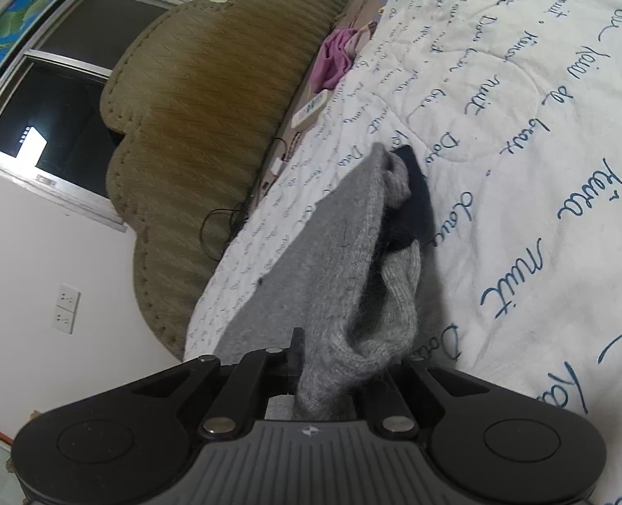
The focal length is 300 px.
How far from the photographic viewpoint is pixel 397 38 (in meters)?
0.348

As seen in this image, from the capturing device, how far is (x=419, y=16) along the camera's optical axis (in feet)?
0.986

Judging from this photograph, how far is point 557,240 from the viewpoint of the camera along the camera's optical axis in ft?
0.354

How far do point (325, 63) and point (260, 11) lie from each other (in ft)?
3.415

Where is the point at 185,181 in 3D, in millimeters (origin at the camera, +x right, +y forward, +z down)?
(-459, 1031, -265)

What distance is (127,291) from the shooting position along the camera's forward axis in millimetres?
963

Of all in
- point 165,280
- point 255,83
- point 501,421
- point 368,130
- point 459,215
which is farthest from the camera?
point 255,83

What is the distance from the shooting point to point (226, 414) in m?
0.059

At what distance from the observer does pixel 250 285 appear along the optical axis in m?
0.497

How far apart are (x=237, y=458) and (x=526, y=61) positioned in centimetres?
25.8

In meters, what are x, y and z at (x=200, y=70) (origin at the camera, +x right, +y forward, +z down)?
(-0.486, 1.109, -0.809)

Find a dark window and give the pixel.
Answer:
[45,101]

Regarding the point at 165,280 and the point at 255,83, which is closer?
the point at 165,280

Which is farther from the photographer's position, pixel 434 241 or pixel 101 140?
pixel 101 140

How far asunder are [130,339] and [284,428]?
3.751ft

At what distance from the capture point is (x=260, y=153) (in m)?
1.198

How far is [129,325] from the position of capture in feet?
3.120

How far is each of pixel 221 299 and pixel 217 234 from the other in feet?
1.526

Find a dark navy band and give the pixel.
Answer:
[413, 203]
